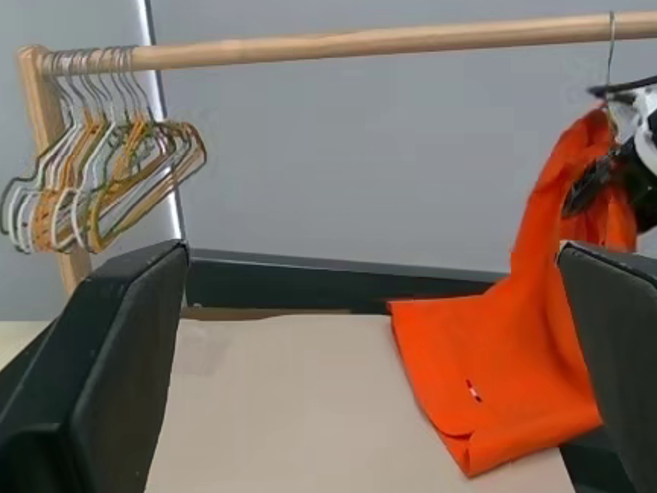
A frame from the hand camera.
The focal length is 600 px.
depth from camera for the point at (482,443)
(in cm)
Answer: 46.7
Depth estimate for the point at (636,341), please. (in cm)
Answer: 8.3
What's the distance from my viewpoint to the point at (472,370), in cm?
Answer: 56.8
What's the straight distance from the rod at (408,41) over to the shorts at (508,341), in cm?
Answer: 30.9
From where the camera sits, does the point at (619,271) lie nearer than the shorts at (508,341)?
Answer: Yes
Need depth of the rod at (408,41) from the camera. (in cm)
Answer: 58.5
